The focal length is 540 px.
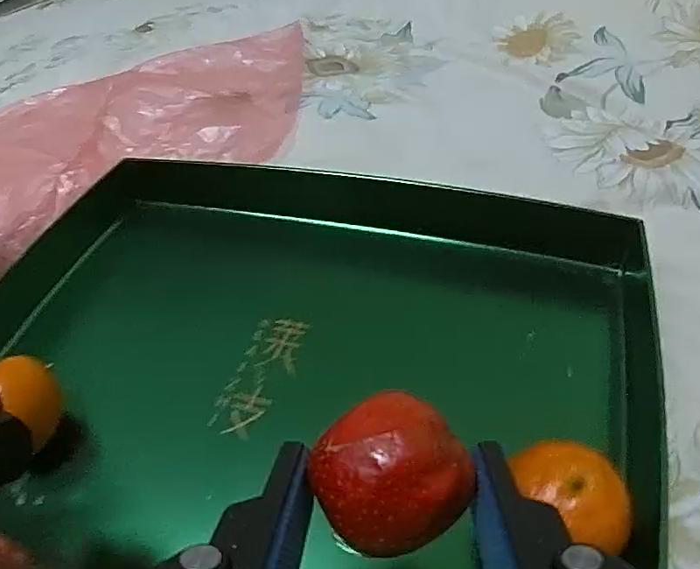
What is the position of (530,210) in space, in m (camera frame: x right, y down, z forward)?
(0.085, -0.036, 0.245)

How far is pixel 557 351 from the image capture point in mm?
213

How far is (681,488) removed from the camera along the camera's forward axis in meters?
0.154

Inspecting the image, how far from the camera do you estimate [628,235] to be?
0.232 m

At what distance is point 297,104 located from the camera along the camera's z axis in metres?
0.384

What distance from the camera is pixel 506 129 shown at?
34.9 centimetres

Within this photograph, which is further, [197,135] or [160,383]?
[197,135]

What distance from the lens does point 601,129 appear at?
334mm

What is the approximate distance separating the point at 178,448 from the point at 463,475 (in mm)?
133

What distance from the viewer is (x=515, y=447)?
0.182 m

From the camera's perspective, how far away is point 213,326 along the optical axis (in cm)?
23.9

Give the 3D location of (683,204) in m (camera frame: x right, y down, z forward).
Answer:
(0.192, -0.049, 0.267)

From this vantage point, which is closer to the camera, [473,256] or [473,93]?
[473,256]

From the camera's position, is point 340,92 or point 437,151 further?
point 340,92

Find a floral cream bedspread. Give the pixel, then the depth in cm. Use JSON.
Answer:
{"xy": [668, 80], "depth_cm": 36.4}

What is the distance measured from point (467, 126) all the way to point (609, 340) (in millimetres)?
198

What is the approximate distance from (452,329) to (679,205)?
165mm

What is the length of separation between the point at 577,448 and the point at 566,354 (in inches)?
2.96
